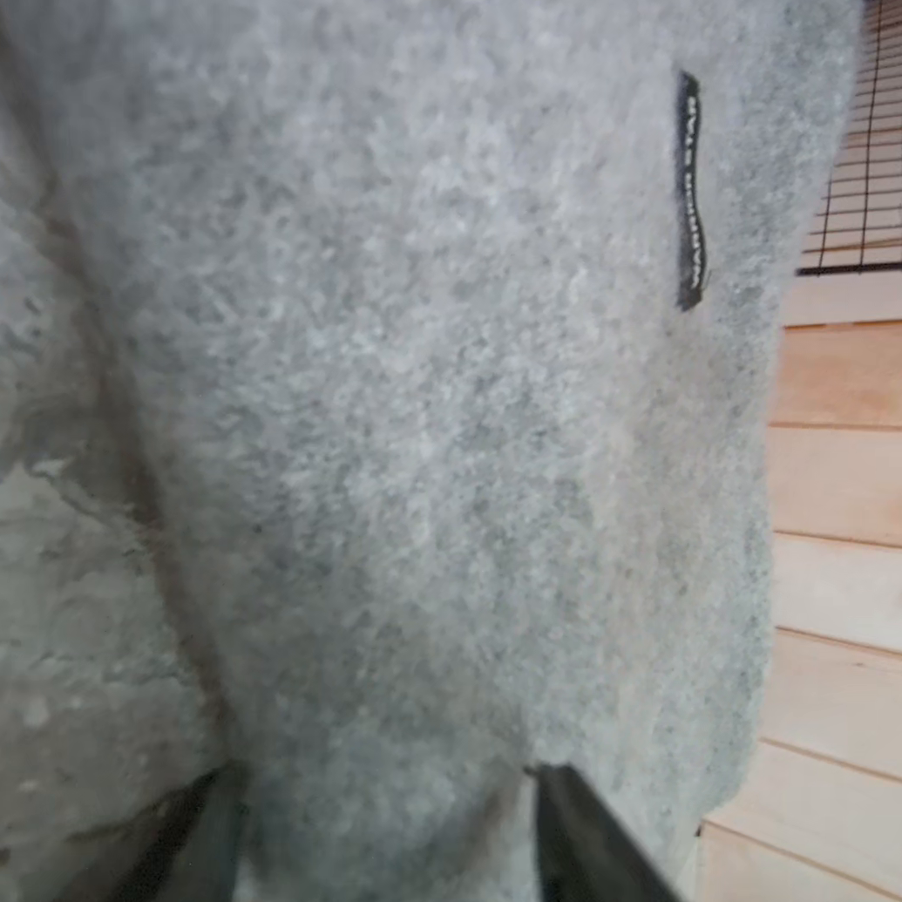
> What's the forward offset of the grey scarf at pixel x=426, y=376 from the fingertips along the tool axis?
0.012 m
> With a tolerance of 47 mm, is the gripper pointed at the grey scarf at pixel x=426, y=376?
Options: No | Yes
No
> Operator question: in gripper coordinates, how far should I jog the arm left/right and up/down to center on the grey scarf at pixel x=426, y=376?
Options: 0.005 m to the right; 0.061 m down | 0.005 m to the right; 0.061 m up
0.005 m to the right; 0.061 m up
